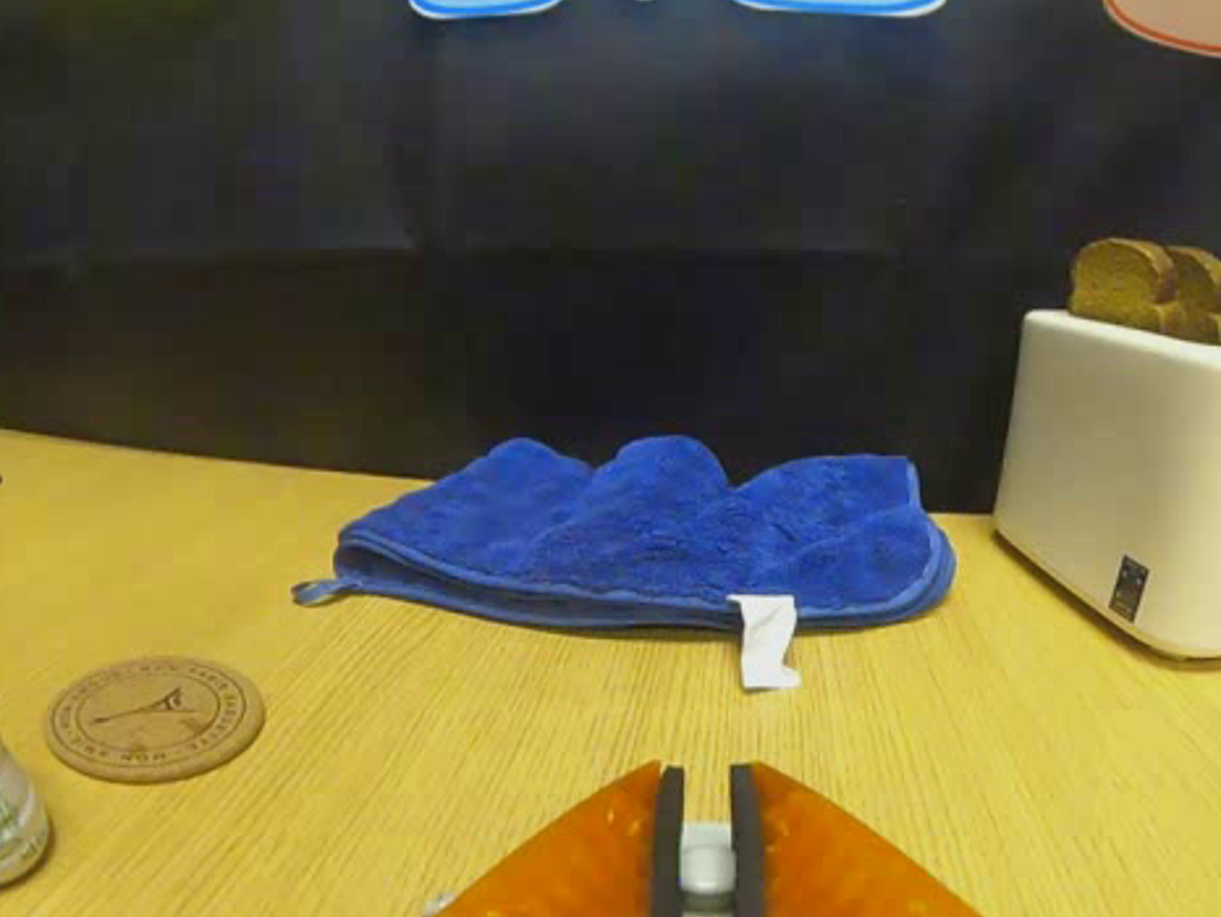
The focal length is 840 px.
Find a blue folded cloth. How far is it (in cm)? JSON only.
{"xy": [638, 533], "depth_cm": 39.0}
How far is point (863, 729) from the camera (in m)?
0.281
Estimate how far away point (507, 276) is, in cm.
54.3
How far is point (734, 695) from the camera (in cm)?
30.3
